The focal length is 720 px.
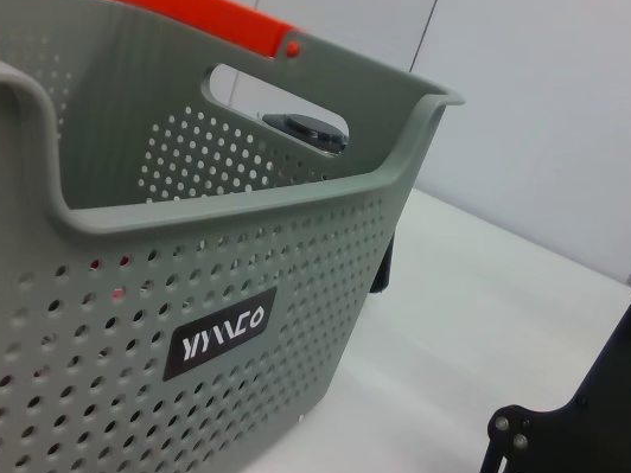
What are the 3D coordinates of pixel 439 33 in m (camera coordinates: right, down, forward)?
(0.157, -0.258, 0.922)

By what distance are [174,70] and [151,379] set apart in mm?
284

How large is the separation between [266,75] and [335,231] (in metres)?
0.178

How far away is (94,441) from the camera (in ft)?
0.741

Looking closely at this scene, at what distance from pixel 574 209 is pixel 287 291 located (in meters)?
0.677

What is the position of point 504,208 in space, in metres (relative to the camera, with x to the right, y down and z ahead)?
(0.240, -0.036, 0.921)

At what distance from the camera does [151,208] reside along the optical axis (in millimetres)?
197

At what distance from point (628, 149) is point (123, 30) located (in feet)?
1.997

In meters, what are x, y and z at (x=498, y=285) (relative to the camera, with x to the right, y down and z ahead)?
(0.179, 0.048, 0.710)

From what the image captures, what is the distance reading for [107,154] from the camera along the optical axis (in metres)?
0.487

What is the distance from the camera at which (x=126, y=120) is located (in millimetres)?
482

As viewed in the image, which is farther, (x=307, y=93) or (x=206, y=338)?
(x=307, y=93)

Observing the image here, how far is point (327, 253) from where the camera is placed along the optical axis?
307 millimetres

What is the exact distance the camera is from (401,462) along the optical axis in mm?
392

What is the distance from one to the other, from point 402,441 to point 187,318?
8.51 inches

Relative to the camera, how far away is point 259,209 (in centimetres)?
22.7

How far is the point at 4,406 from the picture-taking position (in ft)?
0.624

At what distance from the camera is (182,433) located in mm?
266

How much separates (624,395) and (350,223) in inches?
5.17

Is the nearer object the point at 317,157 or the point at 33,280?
the point at 33,280

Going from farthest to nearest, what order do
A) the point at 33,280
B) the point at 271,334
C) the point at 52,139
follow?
the point at 271,334 → the point at 33,280 → the point at 52,139

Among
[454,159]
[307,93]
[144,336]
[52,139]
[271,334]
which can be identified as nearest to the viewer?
[52,139]
